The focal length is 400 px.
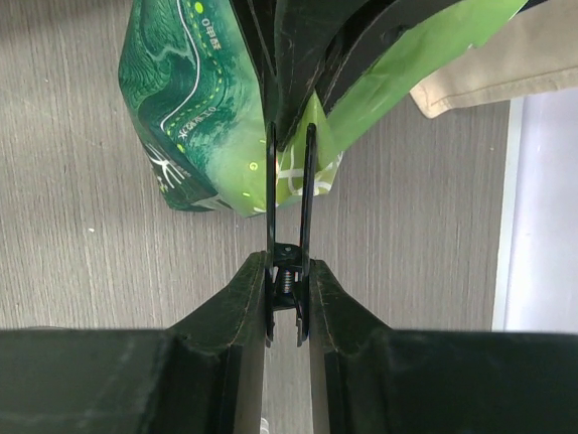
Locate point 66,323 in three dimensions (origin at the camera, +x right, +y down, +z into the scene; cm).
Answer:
(-17.7, 8.5, 31.5)

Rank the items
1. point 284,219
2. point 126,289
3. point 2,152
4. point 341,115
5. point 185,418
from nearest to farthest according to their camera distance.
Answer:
point 185,418
point 341,115
point 2,152
point 126,289
point 284,219

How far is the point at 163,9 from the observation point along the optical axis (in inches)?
7.95

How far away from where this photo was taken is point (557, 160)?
412mm

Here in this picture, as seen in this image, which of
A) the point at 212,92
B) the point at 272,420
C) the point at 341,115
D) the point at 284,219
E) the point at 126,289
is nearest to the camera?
the point at 341,115

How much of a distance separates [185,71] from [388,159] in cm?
22.4

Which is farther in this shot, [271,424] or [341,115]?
[271,424]

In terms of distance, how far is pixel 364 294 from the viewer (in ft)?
1.291

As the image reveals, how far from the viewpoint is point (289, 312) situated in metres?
0.372

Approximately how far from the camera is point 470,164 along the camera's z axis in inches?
16.18

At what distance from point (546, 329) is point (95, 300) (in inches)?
18.16

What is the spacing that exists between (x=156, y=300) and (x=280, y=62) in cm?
26.6

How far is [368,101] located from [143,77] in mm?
137

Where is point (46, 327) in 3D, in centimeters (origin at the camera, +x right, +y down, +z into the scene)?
(-19.1, 8.7, 31.1)

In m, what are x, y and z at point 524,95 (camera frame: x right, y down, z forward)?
(0.175, -0.091, 0.289)

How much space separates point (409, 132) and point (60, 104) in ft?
0.985

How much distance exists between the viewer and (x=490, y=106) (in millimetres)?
408

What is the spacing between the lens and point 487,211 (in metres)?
0.427

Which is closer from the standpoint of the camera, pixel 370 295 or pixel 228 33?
pixel 228 33

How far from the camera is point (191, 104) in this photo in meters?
0.214

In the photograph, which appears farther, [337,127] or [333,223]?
[333,223]

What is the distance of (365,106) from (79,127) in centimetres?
22.4

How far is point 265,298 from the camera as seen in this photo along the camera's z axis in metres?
0.118
